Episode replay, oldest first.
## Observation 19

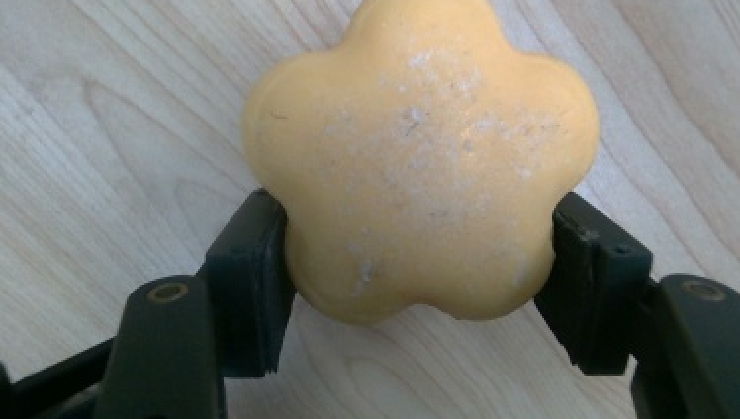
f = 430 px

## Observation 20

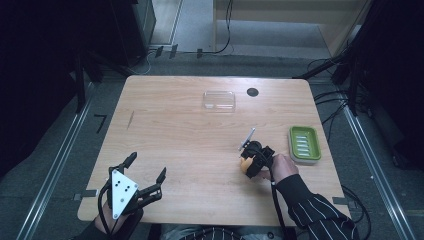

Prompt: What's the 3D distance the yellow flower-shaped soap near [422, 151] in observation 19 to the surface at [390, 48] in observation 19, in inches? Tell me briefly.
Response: Roughly 0.7 inches.

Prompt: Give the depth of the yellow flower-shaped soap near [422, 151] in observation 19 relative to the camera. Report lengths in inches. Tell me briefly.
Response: Estimated at 2.8 inches.

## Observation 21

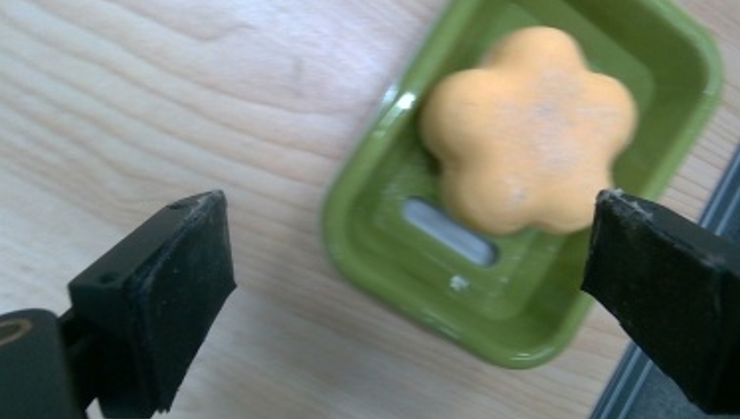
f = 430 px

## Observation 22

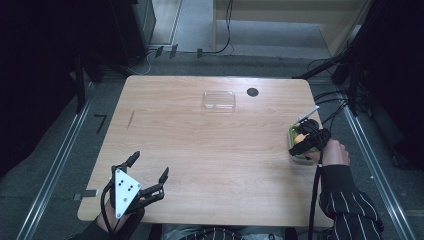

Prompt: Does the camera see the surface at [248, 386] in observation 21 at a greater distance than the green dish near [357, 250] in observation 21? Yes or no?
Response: yes

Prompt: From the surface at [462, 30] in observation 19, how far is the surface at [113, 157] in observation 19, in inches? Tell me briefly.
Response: 3.5 inches or so.

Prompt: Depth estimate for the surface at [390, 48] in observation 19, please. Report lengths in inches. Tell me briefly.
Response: Estimated at 2.7 inches.

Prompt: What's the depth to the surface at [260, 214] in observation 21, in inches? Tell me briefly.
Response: Maybe 6.3 inches.

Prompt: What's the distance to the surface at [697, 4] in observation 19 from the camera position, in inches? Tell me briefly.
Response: Around 4.0 inches.

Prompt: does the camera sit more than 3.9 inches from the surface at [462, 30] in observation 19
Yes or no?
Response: no

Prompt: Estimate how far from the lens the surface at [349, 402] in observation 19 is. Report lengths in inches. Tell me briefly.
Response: 5.0 inches or so.

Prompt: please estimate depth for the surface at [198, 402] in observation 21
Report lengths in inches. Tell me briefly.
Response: Estimated at 6.4 inches.

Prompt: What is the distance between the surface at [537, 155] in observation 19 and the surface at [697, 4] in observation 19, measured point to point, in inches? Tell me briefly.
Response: Best guess: 2.9 inches.

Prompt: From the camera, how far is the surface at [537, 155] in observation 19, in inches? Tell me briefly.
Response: I'd say 2.9 inches.

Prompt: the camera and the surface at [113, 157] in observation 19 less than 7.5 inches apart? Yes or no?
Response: yes

